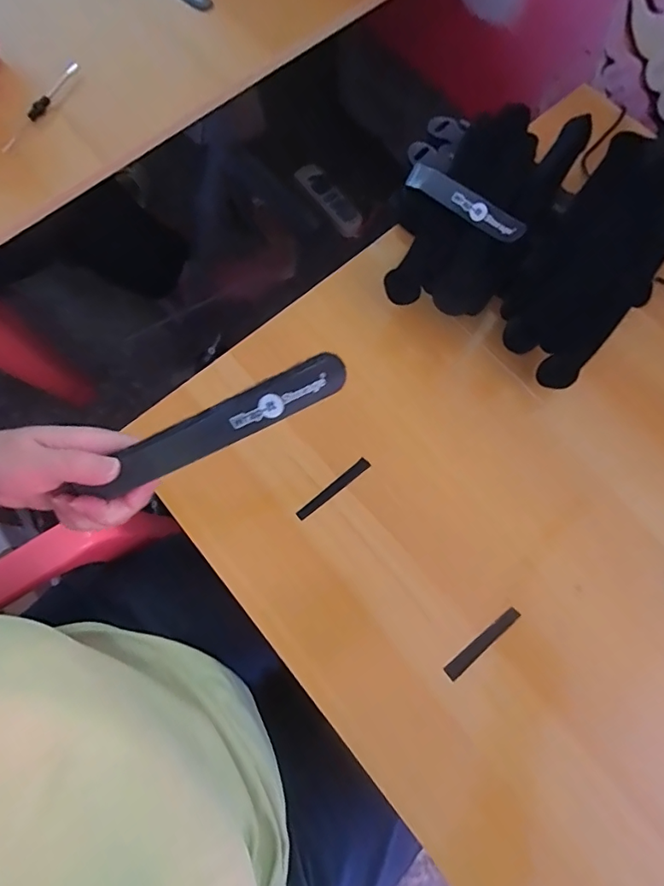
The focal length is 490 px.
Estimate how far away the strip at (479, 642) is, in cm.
36.7
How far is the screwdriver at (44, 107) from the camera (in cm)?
46.7
